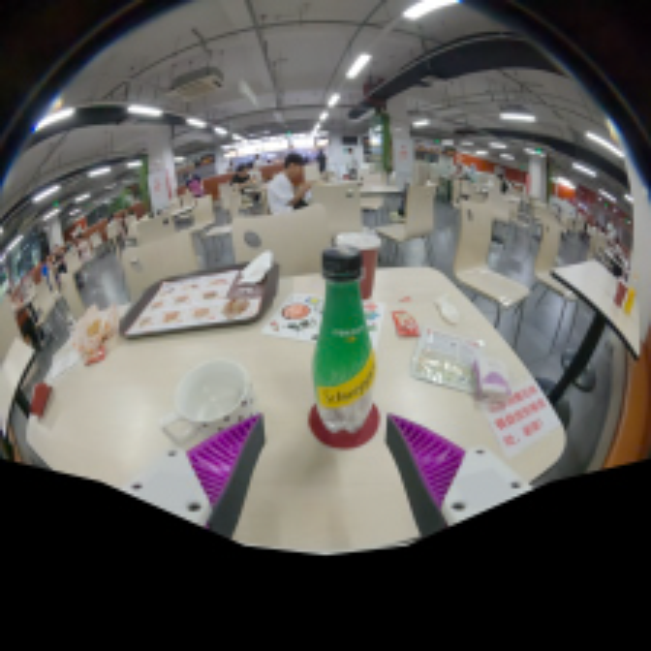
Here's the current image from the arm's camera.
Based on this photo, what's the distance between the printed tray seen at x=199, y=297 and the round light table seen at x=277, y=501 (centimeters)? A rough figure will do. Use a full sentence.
Measured point to point, the printed tray seen at x=199, y=297 and the round light table seen at x=277, y=501 are 50 cm apart.
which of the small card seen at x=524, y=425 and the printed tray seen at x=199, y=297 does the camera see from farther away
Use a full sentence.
Between the small card seen at x=524, y=425 and the printed tray seen at x=199, y=297, the object deeper in the scene is the printed tray.
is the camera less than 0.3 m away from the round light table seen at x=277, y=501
Yes
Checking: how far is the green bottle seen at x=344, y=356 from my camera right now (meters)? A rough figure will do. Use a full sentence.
The camera sees the green bottle seen at x=344, y=356 at a depth of 0.18 m.
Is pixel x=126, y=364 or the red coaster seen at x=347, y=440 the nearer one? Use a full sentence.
For pixel x=126, y=364 versus the red coaster seen at x=347, y=440, closer to the camera is the red coaster seen at x=347, y=440.
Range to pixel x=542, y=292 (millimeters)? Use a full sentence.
The estimated depth of pixel x=542, y=292 from the camera is 2076 mm.
